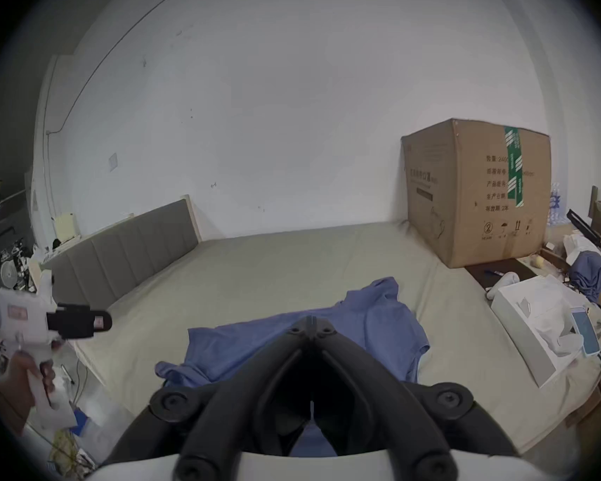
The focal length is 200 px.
Find the distance between the point at <209, 252> and the camera. Measure in millimetres. Reply in plain English.
Answer: The point at <209, 252> is at a depth of 1191 mm.
From this vantage point, how far off is the point at <198, 148>, in millimetres? Reply in plain English.
Answer: The distance from the camera to the point at <198, 148> is 1228 mm.
Say the depth of the point at <261, 206>. Measure in millimetres. Reply in plain English.
Answer: From where the picture was taken, the point at <261, 206> is about 1301 mm away.
Depth to the point at <320, 188>, please. Measure in millimetres. Reply in plain English.
Answer: The distance from the camera to the point at <320, 188> is 1177 mm.
Of the point at <296, 205> and the point at <293, 125>, which lies nearer to the camera? Reply in plain English.
Answer: Out of the point at <296, 205> and the point at <293, 125>, closest to the camera is the point at <293, 125>.
Is the point at <315, 106> less than 2400 mm out from the lens? Write 1 for yes and 0 for no.
Answer: 1
